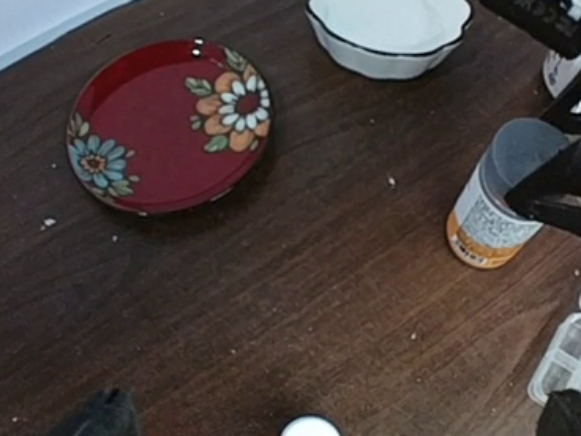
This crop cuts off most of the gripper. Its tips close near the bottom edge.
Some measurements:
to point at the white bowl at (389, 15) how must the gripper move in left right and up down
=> 4.2 cm to the right; 0.6 cm up.
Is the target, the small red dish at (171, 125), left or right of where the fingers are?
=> Left.
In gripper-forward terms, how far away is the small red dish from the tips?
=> 29.6 cm.
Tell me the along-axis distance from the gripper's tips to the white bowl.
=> 40.6 cm.
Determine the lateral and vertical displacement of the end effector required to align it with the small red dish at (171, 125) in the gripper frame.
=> 12.8 cm to the left; 5.6 cm down.
